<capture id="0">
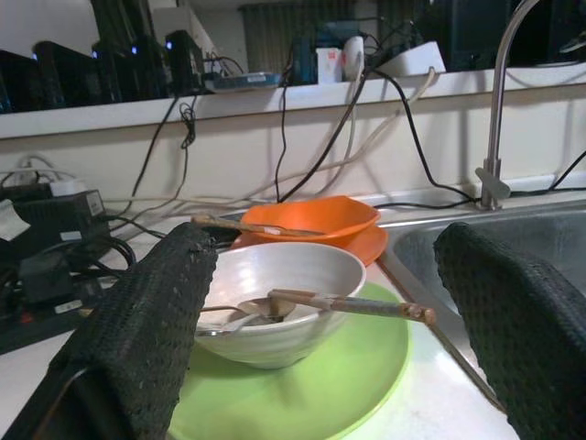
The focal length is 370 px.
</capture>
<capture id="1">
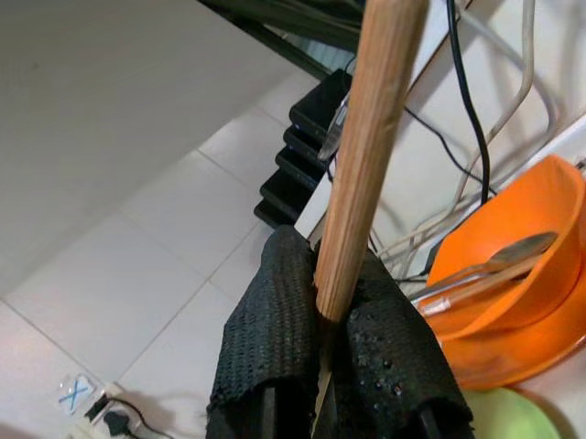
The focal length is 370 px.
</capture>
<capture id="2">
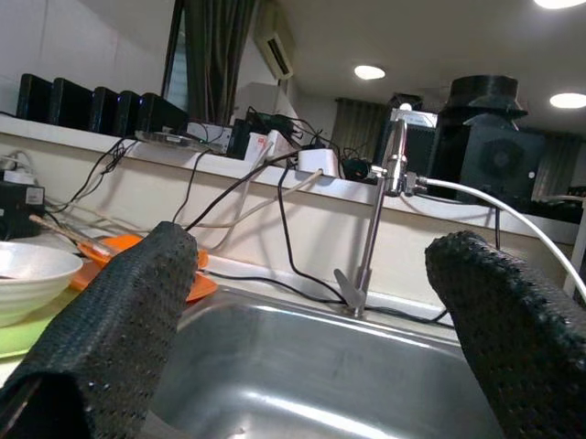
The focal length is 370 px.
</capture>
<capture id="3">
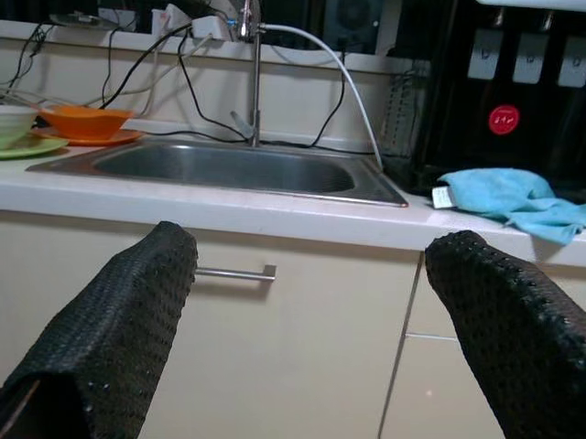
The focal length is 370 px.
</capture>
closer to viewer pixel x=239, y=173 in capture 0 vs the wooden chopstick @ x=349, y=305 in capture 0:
The wooden chopstick @ x=349, y=305 in capture 0.
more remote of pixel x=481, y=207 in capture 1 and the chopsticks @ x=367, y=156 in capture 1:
Pixel x=481, y=207 in capture 1.
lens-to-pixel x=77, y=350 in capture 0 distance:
2.3 inches.
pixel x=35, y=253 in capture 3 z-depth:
18.9 inches.
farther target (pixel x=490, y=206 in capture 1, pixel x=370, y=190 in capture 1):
Pixel x=490, y=206 in capture 1.
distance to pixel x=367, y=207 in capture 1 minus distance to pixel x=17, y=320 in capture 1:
-25.8 inches.
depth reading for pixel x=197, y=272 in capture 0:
3.5 inches.
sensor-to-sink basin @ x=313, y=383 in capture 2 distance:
24.1 inches.
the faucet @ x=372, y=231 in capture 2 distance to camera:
24.9 inches.
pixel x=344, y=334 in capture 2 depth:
24.0 inches.
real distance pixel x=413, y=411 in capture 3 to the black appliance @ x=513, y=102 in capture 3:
19.7 inches.
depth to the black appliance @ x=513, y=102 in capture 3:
22.4 inches.
